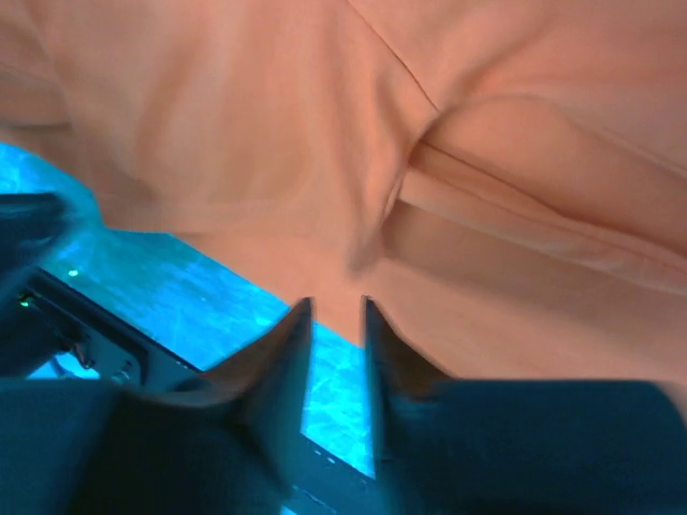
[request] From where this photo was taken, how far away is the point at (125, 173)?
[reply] 21.3 cm
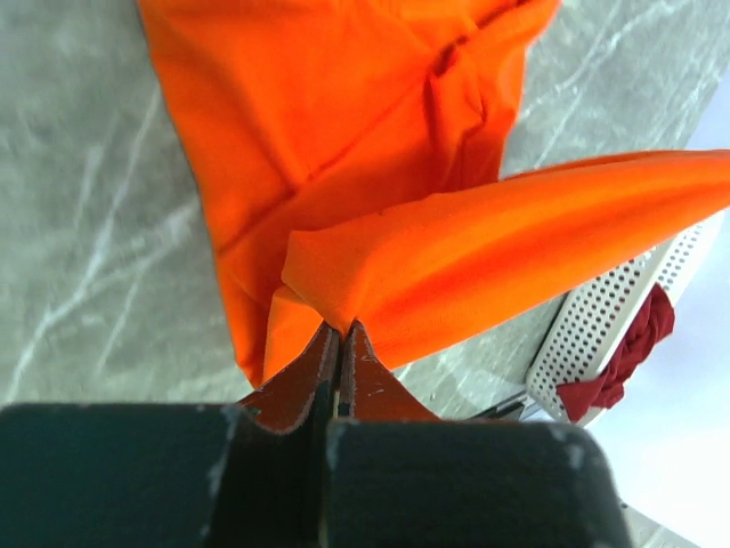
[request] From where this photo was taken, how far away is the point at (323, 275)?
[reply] 15.9 cm
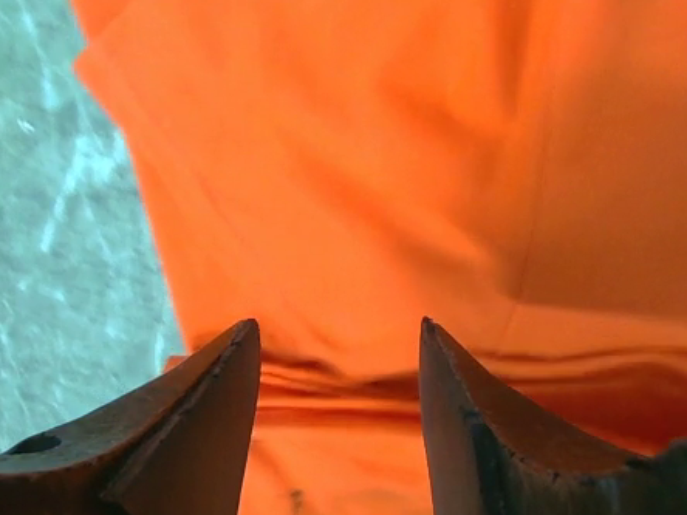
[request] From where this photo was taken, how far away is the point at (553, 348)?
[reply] 17.4 cm
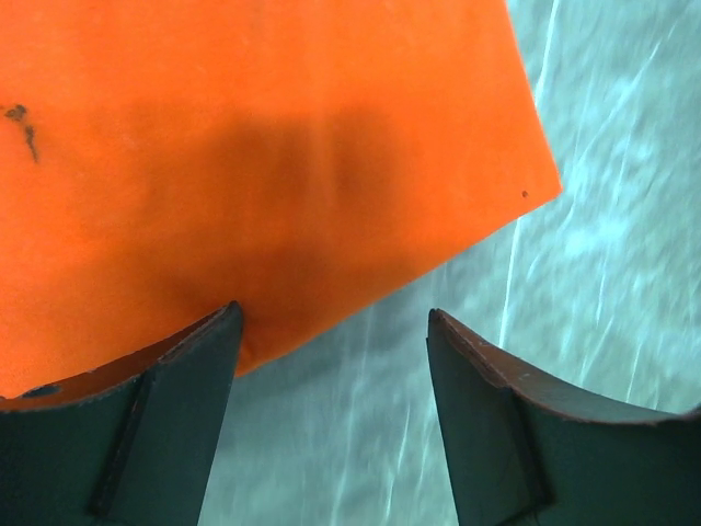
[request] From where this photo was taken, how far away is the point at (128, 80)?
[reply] 11.9 cm
